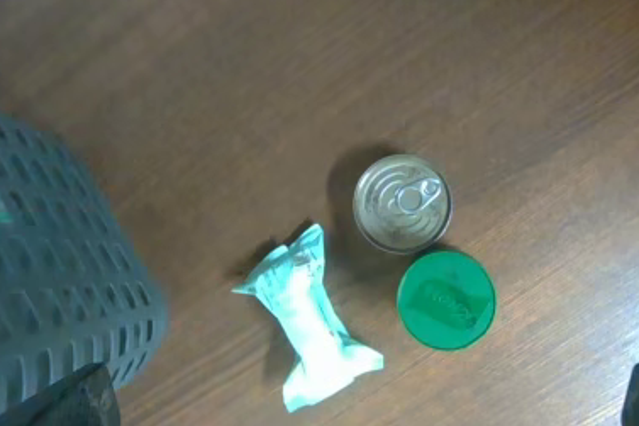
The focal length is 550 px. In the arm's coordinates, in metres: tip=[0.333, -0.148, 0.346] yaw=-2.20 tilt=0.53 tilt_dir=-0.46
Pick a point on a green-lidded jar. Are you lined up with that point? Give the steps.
Green-lidded jar: pixel (448, 299)
Going straight down, the gripper lands at: (416, 280)
Offset right in the picture ≈ 0.021 m
Offset up in the picture ≈ -0.012 m
Picture right, in the arm's axes = (cos(yaw), sin(yaw)) = (cos(-2.20), sin(-2.20)) = (-0.589, -0.808)
Picture up, in the arm's axes = (-sin(yaw), cos(yaw)) = (0.808, -0.589)
Move = offset right * picture right + offset up * picture up = 0.021 * (-0.589, -0.808) + (-0.012) * (0.808, -0.589) = (-0.022, -0.010) m
Goal = tip + move = (0.333, -0.148) + (-0.022, -0.010) = (0.311, -0.158) m
Length of the move = sqrt((-0.022)^2 + (-0.010)^2) = 0.024 m
Lined up (within 0.02 m)? 0.024 >= 0.02, so no
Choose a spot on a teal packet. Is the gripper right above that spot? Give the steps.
Teal packet: pixel (285, 285)
Going straight down, the gripper lands at: (416, 280)
Offset right in the picture ≈ -0.100 m
Offset up in the picture ≈ -0.009 m
Picture right, in the arm's axes = (cos(yaw), sin(yaw)) = (cos(-2.20), sin(-2.20)) = (-0.589, -0.808)
Picture up, in the arm's axes = (-sin(yaw), cos(yaw)) = (0.808, -0.589)
Move = offset right * picture right + offset up * picture up = -0.100 * (-0.589, -0.808) + (-0.009) * (0.808, -0.589) = (0.052, 0.086) m
Goal = tip + move = (0.333, -0.148) + (0.052, 0.086) = (0.385, -0.062) m
Length of the move = sqrt(0.052^2 + 0.086^2) = 0.100 m
Lined up (within 0.02 m)? 0.100 >= 0.02, so no
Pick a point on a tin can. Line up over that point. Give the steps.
Tin can: pixel (402, 202)
Going straight down, the gripper lands at: (416, 280)
Offset right in the picture ≈ -0.012 m
Offset up in the picture ≈ 0.056 m
Picture right, in the arm's axes = (cos(yaw), sin(yaw)) = (cos(-2.20), sin(-2.20)) = (-0.589, -0.808)
Picture up, in the arm's axes = (-sin(yaw), cos(yaw)) = (0.808, -0.589)
Move = offset right * picture right + offset up * picture up = -0.012 * (-0.589, -0.808) + 0.056 * (0.808, -0.589) = (0.052, -0.023) m
Goal = tip + move = (0.333, -0.148) + (0.052, -0.023) = (0.385, -0.171) m
Length of the move = sqrt(0.052^2 + (-0.023)^2) = 0.057 m
Lined up before the move (within 0.02 m)? 0.057 >= 0.02, so no
